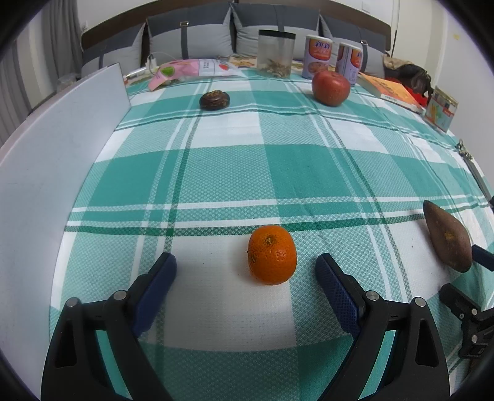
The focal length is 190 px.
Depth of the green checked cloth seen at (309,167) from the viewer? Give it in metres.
Looks like 0.168 m.
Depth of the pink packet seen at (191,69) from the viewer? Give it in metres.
Looks like 0.327 m.
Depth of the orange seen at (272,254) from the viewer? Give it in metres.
Looks like 0.088 m.
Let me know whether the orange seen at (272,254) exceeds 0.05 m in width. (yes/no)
No
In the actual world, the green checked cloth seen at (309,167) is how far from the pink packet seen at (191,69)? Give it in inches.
My estimate is 13.7 in.
